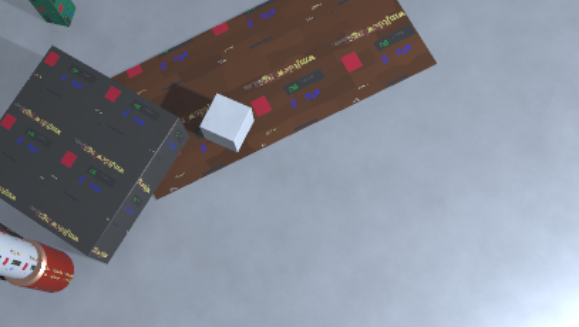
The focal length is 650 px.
Is pixel 26,172 out past 42 centimeters from the camera? yes
Camera-to-pixel 266,212 range? 98 centimeters
What distance is the box at 78,154 from the camera at? 91 centimeters
Find the distance between pixel 47,179 and the camera. 90 centimeters
Quick one: depth of pixel 81,209? 89 centimeters
How far is the cube at 226,122 from where the picture was taken? 96 centimeters
Compute the depth of pixel 208,114 in camera coordinates. 96 centimeters
